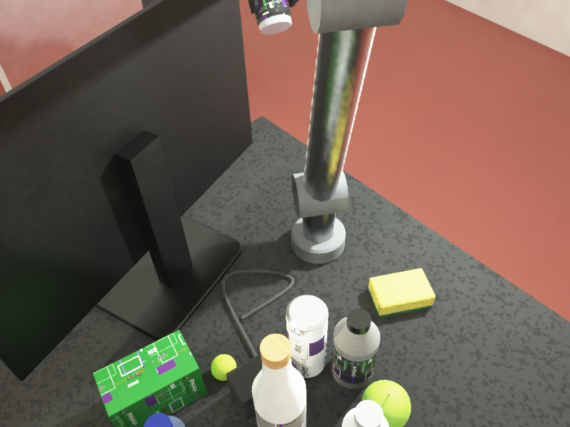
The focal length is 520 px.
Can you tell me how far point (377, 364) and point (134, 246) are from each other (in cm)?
38.9

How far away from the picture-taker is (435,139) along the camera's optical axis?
229.7cm

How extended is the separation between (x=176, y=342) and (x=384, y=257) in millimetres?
376

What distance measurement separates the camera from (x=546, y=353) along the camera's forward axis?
0.744m

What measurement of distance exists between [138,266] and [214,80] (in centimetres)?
33.1

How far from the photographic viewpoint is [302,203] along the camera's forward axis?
77.2 cm

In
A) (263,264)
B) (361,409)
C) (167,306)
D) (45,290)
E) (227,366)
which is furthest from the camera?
(263,264)

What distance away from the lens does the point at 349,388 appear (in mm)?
716

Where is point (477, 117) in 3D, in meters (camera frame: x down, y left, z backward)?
(-0.448, -0.895, -2.402)

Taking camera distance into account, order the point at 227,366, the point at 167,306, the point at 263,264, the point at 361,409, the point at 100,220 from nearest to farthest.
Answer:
the point at 361,409 < the point at 100,220 < the point at 227,366 < the point at 167,306 < the point at 263,264

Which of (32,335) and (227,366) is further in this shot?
(227,366)

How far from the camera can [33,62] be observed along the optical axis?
5.957 feet

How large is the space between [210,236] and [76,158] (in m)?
0.346

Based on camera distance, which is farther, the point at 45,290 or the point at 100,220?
the point at 100,220

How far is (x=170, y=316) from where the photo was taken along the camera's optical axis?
794 millimetres

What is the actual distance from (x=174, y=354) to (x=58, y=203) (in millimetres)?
242

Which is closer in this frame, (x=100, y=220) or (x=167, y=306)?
(x=100, y=220)

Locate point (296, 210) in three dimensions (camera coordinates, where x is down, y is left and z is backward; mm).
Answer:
(-5, -18, -813)

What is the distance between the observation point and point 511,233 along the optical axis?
1.909 meters

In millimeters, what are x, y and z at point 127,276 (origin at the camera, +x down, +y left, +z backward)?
(103, 258, -848)

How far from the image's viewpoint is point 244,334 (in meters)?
0.772

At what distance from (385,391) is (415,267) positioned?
0.259 metres

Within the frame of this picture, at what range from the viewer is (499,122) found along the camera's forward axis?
237.2 centimetres
